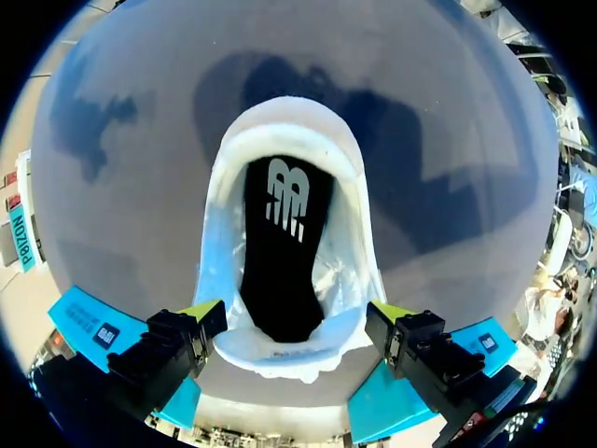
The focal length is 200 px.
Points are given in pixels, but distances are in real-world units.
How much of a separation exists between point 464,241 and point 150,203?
0.396m

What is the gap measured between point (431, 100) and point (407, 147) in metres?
0.068

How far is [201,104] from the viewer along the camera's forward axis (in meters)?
0.143

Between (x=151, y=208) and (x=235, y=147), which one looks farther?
(x=151, y=208)

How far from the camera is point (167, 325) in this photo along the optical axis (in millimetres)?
61

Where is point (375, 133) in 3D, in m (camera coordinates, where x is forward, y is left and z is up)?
(0.156, -0.072, 0.087)

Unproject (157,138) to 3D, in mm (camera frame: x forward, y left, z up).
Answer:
(152, 146, 94)

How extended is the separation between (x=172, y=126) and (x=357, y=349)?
1.277 ft

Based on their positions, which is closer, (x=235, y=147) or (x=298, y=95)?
(x=235, y=147)

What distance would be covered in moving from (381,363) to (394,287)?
0.194 meters

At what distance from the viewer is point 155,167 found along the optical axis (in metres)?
0.163

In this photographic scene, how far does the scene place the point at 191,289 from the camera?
0.218 m

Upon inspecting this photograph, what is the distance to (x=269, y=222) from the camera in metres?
0.142

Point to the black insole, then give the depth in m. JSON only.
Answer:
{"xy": [281, 253], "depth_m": 0.147}

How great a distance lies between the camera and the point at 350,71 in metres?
0.133

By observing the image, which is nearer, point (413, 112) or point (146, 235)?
point (413, 112)

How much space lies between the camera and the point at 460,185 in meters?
0.170

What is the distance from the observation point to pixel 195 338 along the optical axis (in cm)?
6.6
